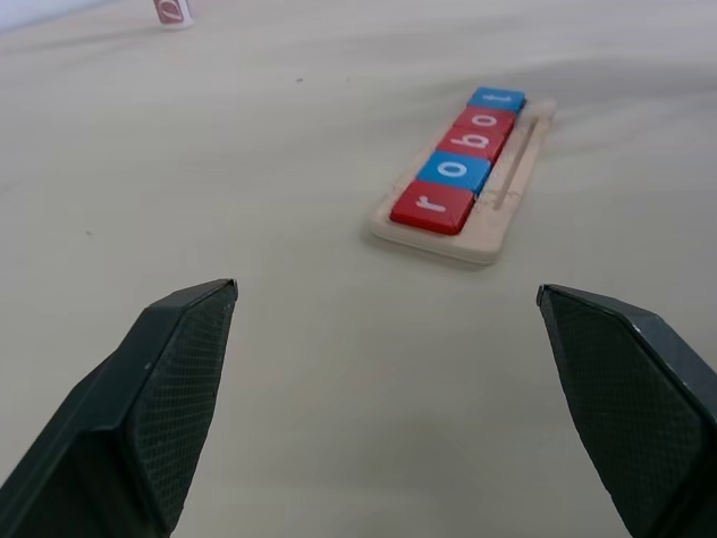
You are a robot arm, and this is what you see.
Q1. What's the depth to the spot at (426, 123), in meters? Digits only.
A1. 0.290

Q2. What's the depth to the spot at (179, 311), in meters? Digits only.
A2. 0.073

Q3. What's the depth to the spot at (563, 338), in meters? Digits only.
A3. 0.093

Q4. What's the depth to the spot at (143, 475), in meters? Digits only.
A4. 0.060

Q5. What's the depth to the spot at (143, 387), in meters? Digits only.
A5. 0.060

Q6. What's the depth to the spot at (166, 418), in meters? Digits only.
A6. 0.065

